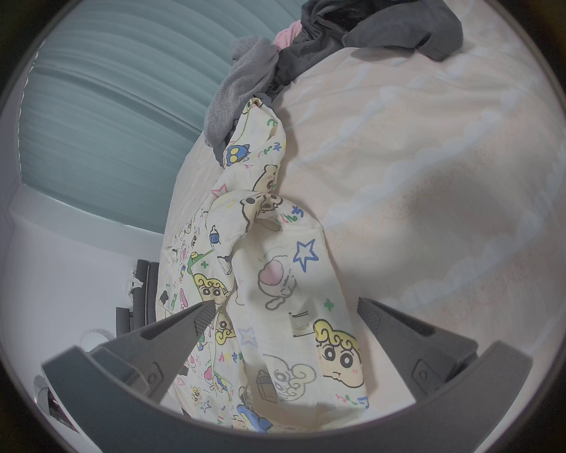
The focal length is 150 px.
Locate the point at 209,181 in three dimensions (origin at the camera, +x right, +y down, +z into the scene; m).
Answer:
(-0.186, -0.114, 0.355)

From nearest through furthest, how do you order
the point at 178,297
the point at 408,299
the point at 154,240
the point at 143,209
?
the point at 408,299, the point at 178,297, the point at 143,209, the point at 154,240

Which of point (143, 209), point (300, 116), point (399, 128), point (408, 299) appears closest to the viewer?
point (408, 299)

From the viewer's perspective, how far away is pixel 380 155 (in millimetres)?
97

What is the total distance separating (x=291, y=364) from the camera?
0.094 metres

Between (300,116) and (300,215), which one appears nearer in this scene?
(300,215)

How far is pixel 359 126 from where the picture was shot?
11.5 centimetres

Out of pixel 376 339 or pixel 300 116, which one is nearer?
pixel 376 339

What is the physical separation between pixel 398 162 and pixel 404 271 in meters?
0.073

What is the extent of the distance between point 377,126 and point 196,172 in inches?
23.72

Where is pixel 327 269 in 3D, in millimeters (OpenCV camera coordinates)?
(32, 30, 105)

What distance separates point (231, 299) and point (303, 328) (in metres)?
0.103

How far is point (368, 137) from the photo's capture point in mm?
107

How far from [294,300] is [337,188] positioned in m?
0.096

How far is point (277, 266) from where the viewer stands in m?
0.134

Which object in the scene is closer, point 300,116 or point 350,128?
point 350,128

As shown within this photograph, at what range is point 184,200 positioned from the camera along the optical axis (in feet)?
1.695

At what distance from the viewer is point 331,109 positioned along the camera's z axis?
0.142 m

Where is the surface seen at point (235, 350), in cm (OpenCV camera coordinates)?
(-5.3, 13.9, 13.8)

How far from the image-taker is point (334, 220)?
0.367ft

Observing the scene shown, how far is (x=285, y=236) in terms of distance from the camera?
0.139 m

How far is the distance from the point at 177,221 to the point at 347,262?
0.619 m

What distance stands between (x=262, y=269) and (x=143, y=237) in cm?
248.1
